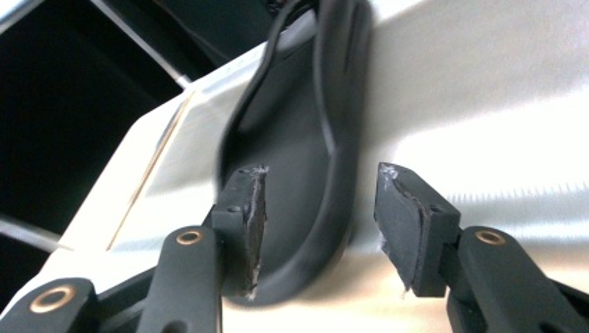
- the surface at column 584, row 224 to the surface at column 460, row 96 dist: 8.5 cm
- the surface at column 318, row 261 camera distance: 12.2 cm
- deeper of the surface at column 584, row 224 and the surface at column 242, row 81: the surface at column 242, row 81
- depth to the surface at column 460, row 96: 16.2 cm
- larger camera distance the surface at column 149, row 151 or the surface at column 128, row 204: the surface at column 149, row 151
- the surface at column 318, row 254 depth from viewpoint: 12.3 cm
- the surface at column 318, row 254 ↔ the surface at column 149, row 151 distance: 36.1 cm
